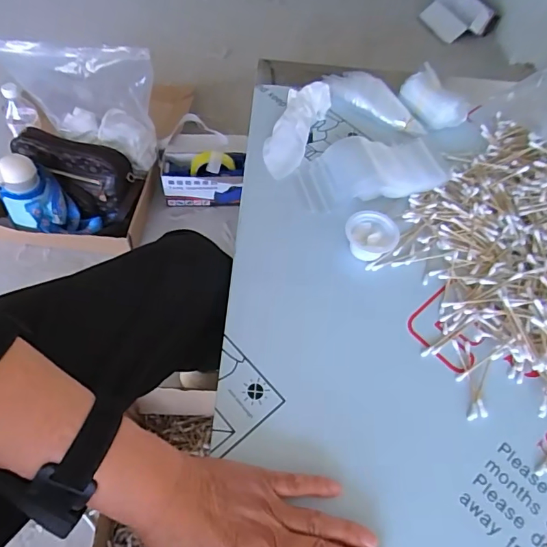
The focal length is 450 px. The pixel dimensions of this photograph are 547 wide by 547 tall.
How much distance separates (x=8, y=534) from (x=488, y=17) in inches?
70.15

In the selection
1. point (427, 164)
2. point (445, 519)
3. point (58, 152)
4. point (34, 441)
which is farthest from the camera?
point (58, 152)

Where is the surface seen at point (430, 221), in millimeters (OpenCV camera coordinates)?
(173, -57, 493)

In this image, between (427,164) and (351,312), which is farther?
(427,164)

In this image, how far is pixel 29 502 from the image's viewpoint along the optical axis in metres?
0.294

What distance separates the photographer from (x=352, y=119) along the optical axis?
23.15 inches

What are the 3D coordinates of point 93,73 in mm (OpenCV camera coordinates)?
(-355, -393, 882)

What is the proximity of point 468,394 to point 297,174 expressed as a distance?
298 mm

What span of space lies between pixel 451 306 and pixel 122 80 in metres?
0.769

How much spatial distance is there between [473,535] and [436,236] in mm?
282

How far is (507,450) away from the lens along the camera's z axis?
0.378 metres

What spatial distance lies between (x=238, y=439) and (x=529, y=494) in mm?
239

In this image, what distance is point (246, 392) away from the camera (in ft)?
1.284

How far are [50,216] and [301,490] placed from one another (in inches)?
31.88

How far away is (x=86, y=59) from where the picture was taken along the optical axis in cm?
82.3

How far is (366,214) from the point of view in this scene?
47.0 centimetres

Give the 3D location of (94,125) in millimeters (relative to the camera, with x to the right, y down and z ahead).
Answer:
(-405, -335, 1016)

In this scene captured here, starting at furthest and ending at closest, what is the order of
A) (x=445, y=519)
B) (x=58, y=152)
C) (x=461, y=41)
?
(x=461, y=41), (x=58, y=152), (x=445, y=519)

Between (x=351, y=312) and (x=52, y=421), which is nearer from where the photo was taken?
(x=52, y=421)

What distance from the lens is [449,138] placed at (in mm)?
582

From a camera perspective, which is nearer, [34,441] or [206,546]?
[34,441]

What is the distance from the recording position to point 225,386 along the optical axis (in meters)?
0.392

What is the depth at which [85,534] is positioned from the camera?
70.5 cm
